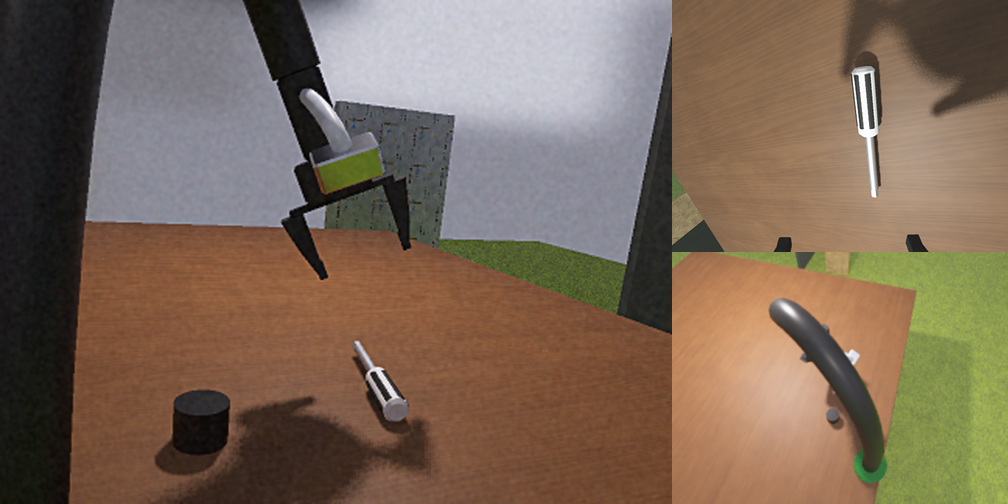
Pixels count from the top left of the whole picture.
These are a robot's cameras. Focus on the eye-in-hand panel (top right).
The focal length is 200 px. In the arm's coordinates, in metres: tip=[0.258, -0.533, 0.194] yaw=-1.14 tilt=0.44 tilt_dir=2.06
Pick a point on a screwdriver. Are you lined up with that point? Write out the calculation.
Screwdriver: pixel (867, 116)
Going straight down, the gripper lands at: (885, 153)
Error right in the picture ≈ -0.018 m
Error up in the picture ≈ 0.050 m
Picture right, in the arm's axes = (cos(yaw), sin(yaw)) = (cos(-1.14), sin(-1.14)) = (0.418, -0.909)
Picture up, in the arm's axes = (-sin(yaw), cos(yaw)) = (0.909, 0.418)
Move = error right × picture right + error up × picture up = -0.018 × (0.418, -0.909) + 0.050 × (0.909, 0.418) = (0.038, 0.037) m
Goal = tip + move = (0.258, -0.533) + (0.038, 0.037) = (0.296, -0.496) m
Length of the move = √(0.038² + 0.037²) = 0.053 m
Lined up (within 0.02 m)? 0.053 ≥ 0.02, so no
